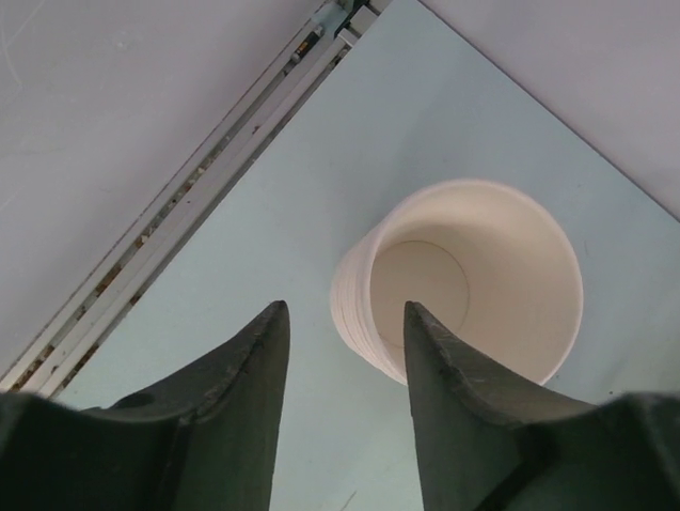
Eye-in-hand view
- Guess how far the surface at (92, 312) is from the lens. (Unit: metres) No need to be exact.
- ~0.41 m
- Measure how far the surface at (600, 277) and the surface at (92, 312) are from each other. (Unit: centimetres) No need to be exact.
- ~46 cm
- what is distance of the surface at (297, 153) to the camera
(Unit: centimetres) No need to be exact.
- ~40 cm
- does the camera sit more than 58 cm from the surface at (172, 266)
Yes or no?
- No
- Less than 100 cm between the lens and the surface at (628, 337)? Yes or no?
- Yes
